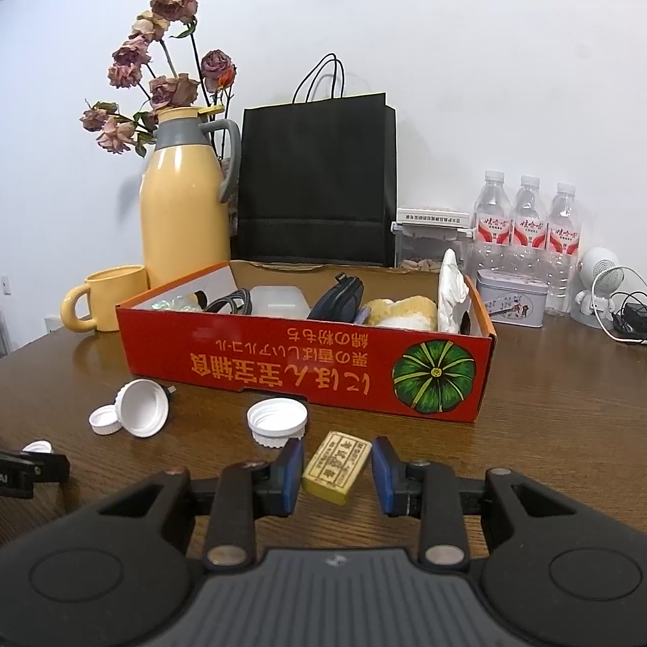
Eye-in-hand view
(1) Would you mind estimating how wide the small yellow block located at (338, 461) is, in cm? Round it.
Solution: 2 cm
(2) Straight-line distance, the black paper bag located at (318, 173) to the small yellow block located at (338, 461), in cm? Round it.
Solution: 50 cm
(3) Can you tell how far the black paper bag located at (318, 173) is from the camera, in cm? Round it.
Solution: 52 cm
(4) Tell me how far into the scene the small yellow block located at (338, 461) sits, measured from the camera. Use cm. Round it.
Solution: 14 cm
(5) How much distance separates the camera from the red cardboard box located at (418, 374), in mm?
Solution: 259 mm
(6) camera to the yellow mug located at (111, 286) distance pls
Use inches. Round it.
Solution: 17 in
